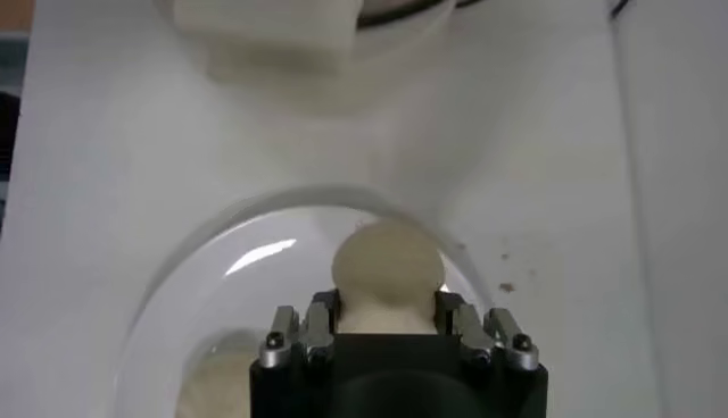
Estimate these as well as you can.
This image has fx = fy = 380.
- the spot at (675, 300) distance from viewpoint (centimeters): 36.0
- range the plate at (199, 297) to the spot at (626, 195) (centimeters): 46.6
- measured depth of the plate at (199, 297) (centimeters): 34.2
- closer: the spot at (85, 341) or the spot at (433, 107): spot at (85, 341)
